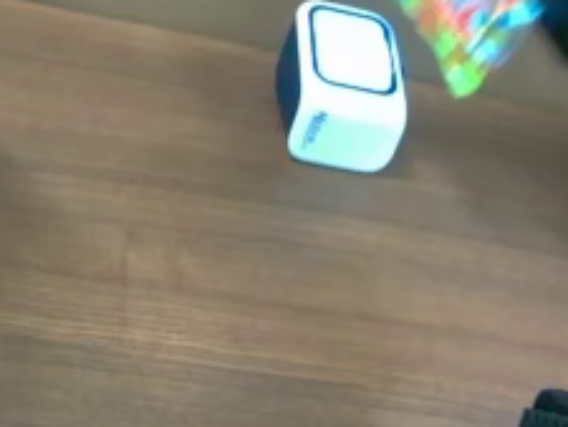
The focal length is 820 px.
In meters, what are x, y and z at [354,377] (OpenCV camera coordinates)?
(0.039, 0.098, 0.525)

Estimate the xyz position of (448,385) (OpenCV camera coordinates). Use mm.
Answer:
(97, 105, 550)

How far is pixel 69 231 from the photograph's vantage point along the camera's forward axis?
52.4 cm

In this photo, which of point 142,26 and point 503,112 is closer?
point 142,26

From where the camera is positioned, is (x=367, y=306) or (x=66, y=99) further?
(x=66, y=99)

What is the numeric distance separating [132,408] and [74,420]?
1.35 inches

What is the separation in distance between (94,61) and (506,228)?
36.0 centimetres

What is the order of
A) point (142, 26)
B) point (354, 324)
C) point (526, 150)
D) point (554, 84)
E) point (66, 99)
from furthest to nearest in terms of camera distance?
point (554, 84), point (526, 150), point (142, 26), point (66, 99), point (354, 324)

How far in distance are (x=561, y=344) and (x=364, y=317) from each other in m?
0.15

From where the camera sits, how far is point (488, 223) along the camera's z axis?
700 mm

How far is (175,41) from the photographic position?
29.42 inches

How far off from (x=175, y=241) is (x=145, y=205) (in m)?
0.04

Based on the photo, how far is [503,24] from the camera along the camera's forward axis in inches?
23.16

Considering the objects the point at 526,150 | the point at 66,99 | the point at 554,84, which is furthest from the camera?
the point at 554,84

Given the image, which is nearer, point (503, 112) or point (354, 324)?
point (354, 324)

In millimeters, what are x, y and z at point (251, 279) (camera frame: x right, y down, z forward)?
(-24, 43, 555)

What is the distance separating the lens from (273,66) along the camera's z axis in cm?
77.0

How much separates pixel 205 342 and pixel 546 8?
1.022 ft

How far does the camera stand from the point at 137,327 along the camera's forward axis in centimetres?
49.0

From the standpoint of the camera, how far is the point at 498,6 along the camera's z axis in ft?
1.92

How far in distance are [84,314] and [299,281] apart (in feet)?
0.51

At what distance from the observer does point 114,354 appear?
0.47 m

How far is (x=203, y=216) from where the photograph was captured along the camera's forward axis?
1.908 ft
